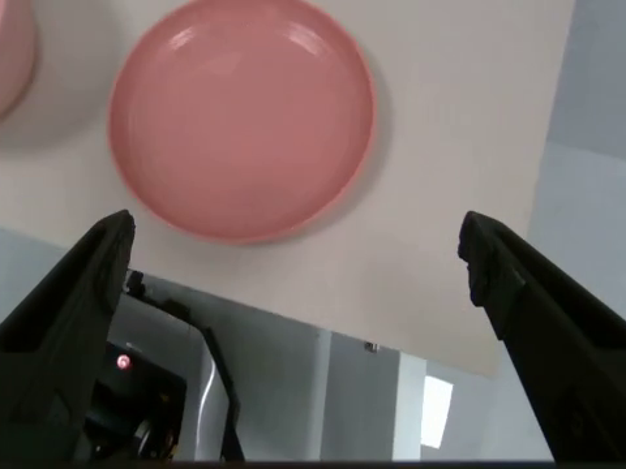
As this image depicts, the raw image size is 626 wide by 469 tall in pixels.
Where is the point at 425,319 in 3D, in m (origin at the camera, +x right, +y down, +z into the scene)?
(0.068, 0.052, 0.267)

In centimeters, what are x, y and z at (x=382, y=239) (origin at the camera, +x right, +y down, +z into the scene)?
(4.3, 0.3, 27.4)

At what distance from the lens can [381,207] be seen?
277 mm

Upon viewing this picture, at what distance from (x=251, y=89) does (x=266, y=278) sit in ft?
0.425

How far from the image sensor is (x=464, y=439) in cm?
96.1

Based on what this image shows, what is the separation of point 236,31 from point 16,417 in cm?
27.8

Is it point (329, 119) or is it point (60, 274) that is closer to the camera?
point (60, 274)

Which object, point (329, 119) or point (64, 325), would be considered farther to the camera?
point (329, 119)

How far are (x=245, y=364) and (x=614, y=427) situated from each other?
98.3 centimetres

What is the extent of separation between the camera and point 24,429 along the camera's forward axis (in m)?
0.056

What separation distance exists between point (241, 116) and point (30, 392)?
9.78 inches

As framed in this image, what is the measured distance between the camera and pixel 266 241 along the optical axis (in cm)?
27.5

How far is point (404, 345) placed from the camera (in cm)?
26.5

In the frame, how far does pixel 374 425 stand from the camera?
1.150 ft

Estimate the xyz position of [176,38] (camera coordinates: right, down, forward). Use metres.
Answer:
(-0.093, -0.134, 0.280)

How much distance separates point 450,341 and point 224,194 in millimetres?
169

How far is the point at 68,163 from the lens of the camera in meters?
0.282

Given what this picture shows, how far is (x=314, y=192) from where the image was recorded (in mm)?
268

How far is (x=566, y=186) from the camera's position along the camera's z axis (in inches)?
39.62

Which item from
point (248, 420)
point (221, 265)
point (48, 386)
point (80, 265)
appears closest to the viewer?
point (48, 386)

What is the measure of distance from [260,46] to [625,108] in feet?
2.968

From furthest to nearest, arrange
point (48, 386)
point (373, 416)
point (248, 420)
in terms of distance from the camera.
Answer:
point (248, 420)
point (373, 416)
point (48, 386)

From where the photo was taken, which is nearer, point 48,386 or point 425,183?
point 48,386
